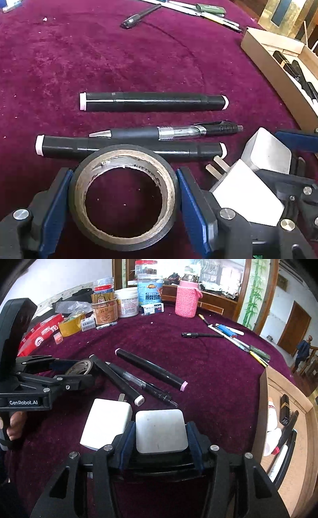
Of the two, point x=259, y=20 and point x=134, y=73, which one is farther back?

point x=259, y=20

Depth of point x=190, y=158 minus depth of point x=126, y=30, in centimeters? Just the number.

-11.0

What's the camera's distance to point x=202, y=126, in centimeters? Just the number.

18.9

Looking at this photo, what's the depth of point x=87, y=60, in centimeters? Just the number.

21.3

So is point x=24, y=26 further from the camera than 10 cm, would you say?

yep

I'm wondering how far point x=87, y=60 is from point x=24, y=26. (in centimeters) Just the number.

11.7

